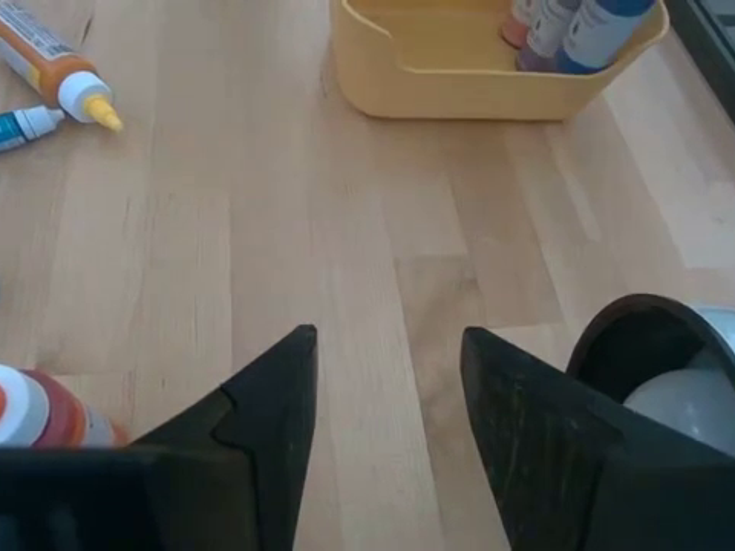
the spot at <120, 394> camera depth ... 22.4 cm.
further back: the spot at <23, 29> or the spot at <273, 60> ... The spot at <273, 60>.
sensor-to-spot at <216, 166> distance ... 29.2 cm.
